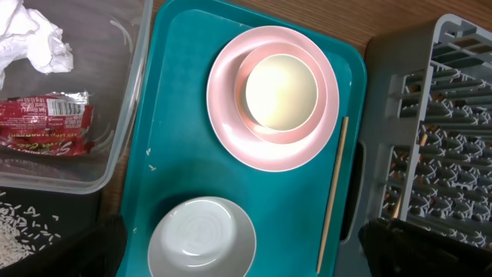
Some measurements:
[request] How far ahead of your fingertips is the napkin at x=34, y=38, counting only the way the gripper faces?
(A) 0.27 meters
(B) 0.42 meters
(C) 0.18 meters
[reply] C
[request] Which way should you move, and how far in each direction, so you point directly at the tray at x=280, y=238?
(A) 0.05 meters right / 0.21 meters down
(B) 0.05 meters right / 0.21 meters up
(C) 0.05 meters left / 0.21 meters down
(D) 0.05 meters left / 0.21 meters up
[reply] A
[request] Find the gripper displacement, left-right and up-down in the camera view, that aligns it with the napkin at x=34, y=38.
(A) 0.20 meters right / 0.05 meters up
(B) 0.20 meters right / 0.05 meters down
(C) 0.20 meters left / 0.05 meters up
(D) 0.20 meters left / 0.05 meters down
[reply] C
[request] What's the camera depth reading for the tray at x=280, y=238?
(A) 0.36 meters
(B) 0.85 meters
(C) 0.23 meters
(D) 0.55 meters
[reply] A
